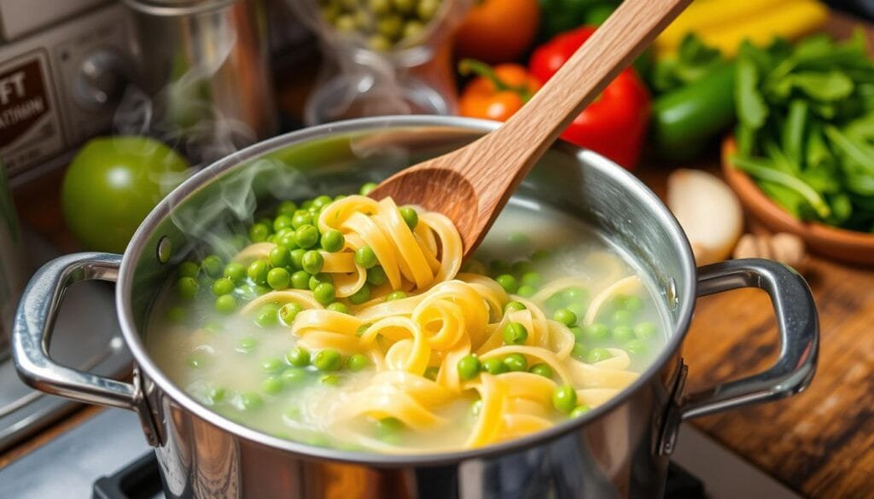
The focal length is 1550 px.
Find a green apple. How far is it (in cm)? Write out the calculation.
Position in the image: (117, 188)
Edge pixels: (71, 230), (165, 145)
Span in pixels = sqrt((165 - 71)^2 + (230 - 145)^2) = 127 px
True span ≈ 6.7 cm
Distance = focal length * true span / span in pixels = 1550 * 6.7 / 127 = 81.8 cm
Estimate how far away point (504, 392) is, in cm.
60.9
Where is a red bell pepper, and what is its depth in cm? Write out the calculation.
Position in the image: (608, 110)
Edge pixels: (550, 40), (639, 157)
Span in pixels = sqrt((639 - 550)^2 + (157 - 40)^2) = 147 px
True span ≈ 8.6 cm
Distance = focal length * true span / span in pixels = 1550 * 8.6 / 147 = 90.7 cm
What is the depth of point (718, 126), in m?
0.931
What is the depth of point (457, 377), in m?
0.624
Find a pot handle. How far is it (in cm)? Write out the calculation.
Position in the image: (42, 331)
Edge pixels: (43, 264), (150, 439)
Span in pixels = sqrt((150 - 43)^2 + (439 - 264)^2) = 205 px
True span ≈ 7.8 cm
Distance = focal length * true span / span in pixels = 1550 * 7.8 / 205 = 59.0 cm
